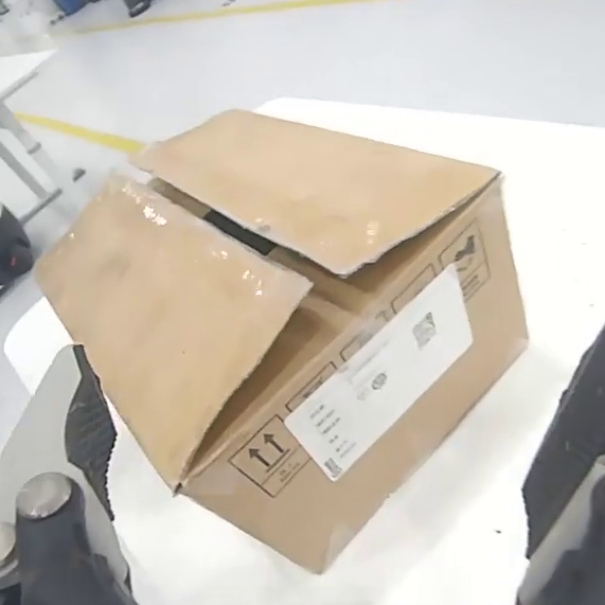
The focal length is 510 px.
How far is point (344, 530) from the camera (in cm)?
33.4
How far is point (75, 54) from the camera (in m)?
4.496
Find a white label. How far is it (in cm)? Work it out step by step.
Pixel: (411, 353)
Edge pixels: (308, 452), (464, 304)
Span in the image = √((464 − 308)² + (452 − 304)²) = 215 px
Actual span ≈ 12.5 cm
Depth = focal length × actual span ÷ span in the image = 510 × 12.5 ÷ 215 = 29.7 cm
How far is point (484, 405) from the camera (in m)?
0.370
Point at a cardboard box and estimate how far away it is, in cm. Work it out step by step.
Pixel: (350, 255)
Edge pixels: (145, 453), (421, 152)
Span in the image = √((421 − 145)² + (453 − 152)²) = 408 px
Actual span ≈ 23.1 cm
Depth = focal length × actual span ÷ span in the image = 510 × 23.1 ÷ 408 = 28.9 cm
